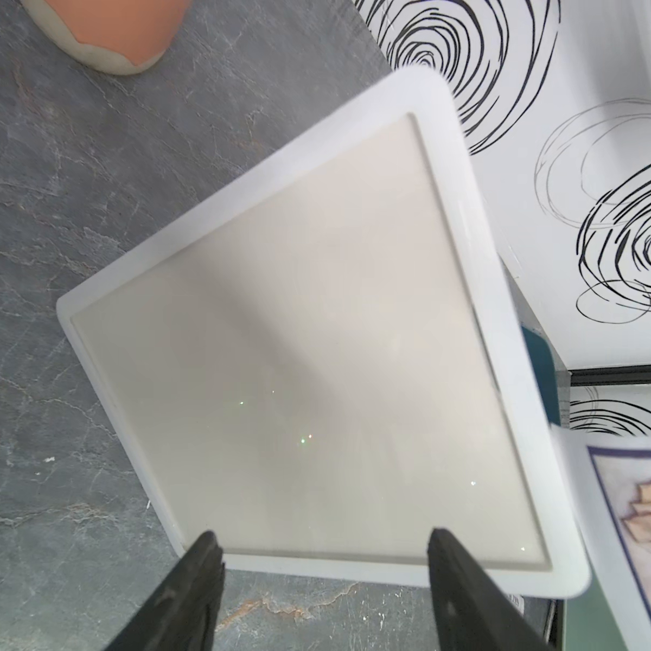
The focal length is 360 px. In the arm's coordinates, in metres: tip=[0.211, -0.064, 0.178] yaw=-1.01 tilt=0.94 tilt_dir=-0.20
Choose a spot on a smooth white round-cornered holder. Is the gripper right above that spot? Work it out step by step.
Smooth white round-cornered holder: pixel (300, 349)
Where the gripper would land: (130, 454)
Offset right in the picture ≈ 0.021 m
Offset up in the picture ≈ 0.051 m
Picture right, in the arm's axes = (cos(yaw), sin(yaw)) = (cos(-1.01), sin(-1.01)) = (0.532, -0.847)
Picture up, in the arm's axes = (-sin(yaw), cos(yaw)) = (0.847, 0.532)
Move = offset right · picture right + offset up · picture up = 0.021 · (0.532, -0.847) + 0.051 · (0.847, 0.532) = (0.054, 0.009) m
Target = tip + move = (0.211, -0.064) + (0.054, 0.009) = (0.265, -0.055) m
Distance to move = √(0.054² + 0.009²) = 0.055 m
Lined up (within 0.02 m)? 0.055 ≥ 0.02, so no
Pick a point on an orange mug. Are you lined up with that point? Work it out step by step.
Orange mug: pixel (115, 34)
Where the gripper would land: (130, 454)
Offset right in the picture ≈ -0.032 m
Offset up in the picture ≈ 0.223 m
Picture right, in the arm's axes = (cos(yaw), sin(yaw)) = (cos(-1.01), sin(-1.01)) = (0.532, -0.847)
Picture up, in the arm's axes = (-sin(yaw), cos(yaw)) = (0.847, 0.532)
Move = offset right · picture right + offset up · picture up = -0.032 · (0.532, -0.847) + 0.223 · (0.847, 0.532) = (0.172, 0.146) m
Target = tip + move = (0.211, -0.064) + (0.172, 0.146) = (0.383, 0.082) m
Distance to move = √(0.172² + 0.146²) = 0.226 m
Lined up (within 0.02 m)? 0.226 ≥ 0.02, so no
